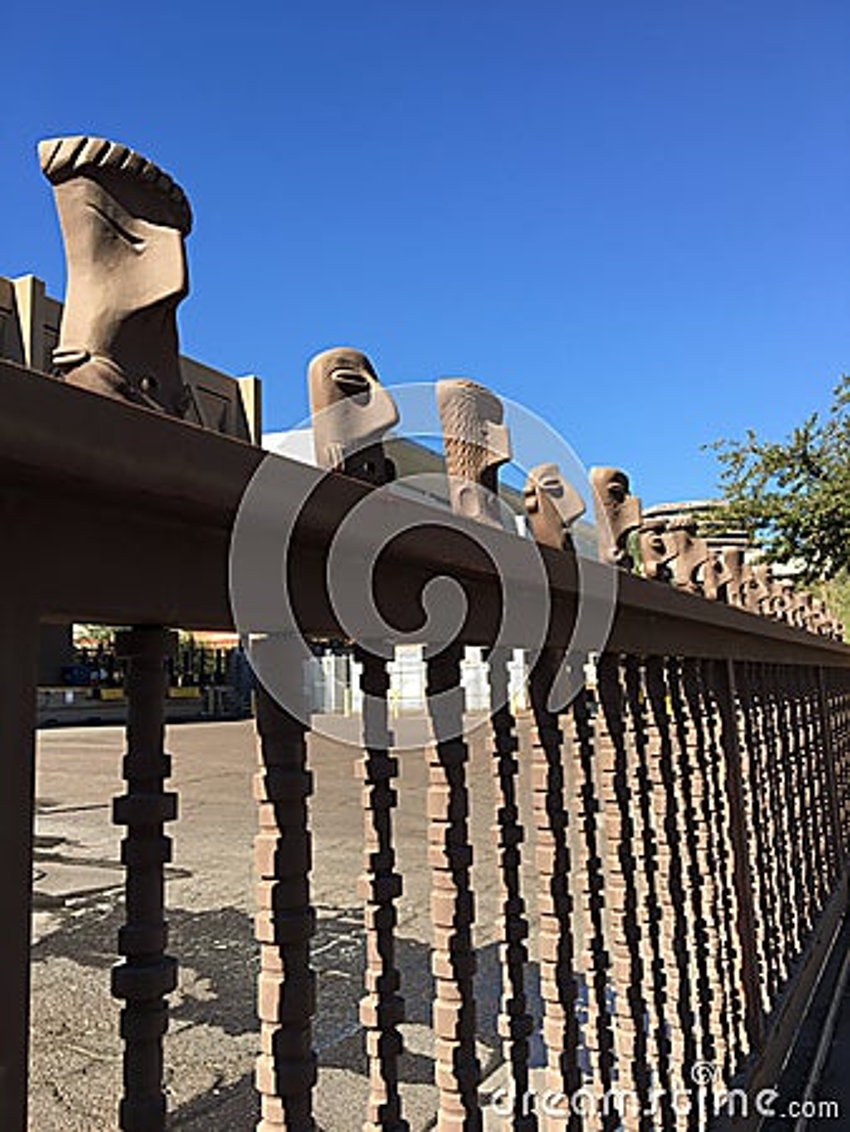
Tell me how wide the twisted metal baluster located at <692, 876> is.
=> 0.06 m.
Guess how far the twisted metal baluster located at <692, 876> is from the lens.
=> 3.49 m.
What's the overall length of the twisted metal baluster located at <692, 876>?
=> 0.94 m.
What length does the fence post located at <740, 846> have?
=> 1.03 m.
